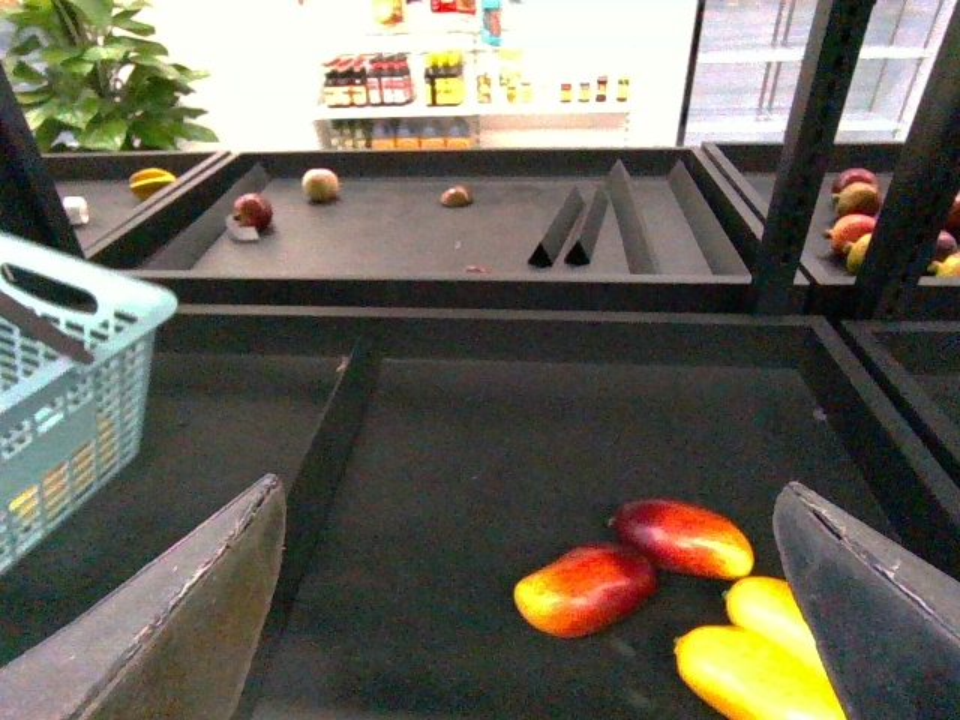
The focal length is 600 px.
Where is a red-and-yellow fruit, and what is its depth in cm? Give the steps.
Location: (636, 564)
Opposite edges: (529, 623), (642, 556)
Size in pixels = √((642 − 529)² + (623 − 556)²) = 131 px
Physical size ≈ 11.3 cm
Distance from the camera = focal length × physical size ÷ size in pixels = 600 × 11.3 ÷ 131 = 51.8 cm
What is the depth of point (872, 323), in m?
0.80
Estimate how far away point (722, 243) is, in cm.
104.8
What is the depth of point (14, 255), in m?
0.61
